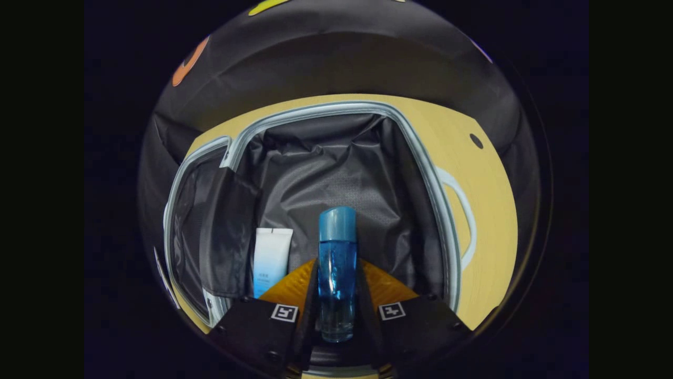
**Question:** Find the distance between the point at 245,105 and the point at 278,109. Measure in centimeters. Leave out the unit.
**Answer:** 12.6

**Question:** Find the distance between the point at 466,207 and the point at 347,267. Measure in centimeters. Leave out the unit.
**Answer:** 26.6

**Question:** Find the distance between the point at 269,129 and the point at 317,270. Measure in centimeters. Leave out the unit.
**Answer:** 26.4

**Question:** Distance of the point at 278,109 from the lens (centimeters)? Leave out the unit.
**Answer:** 39.3

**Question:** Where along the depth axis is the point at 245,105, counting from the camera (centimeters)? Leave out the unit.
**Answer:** 39.2

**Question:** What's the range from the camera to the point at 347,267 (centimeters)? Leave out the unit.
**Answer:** 11.6

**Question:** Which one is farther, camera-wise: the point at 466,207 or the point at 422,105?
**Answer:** point at 422,105

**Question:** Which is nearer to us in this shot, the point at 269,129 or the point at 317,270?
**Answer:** point at 317,270

